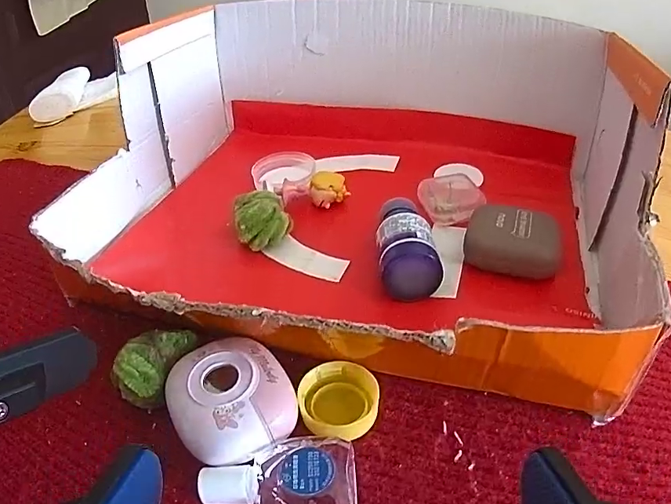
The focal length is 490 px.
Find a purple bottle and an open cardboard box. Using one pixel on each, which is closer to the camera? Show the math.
Purple bottle: pixel (407, 249), depth ≈ 20.3 cm
Open cardboard box: pixel (499, 359), depth ≈ 14.9 cm
Comparison: 14.9 < 20.3
Closer to the camera: open cardboard box
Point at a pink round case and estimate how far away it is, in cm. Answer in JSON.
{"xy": [230, 398], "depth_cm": 16.2}
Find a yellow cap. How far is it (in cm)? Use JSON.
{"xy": [340, 398], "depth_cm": 18.3}
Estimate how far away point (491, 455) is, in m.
0.167
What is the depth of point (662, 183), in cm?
31.3
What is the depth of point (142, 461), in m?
0.098
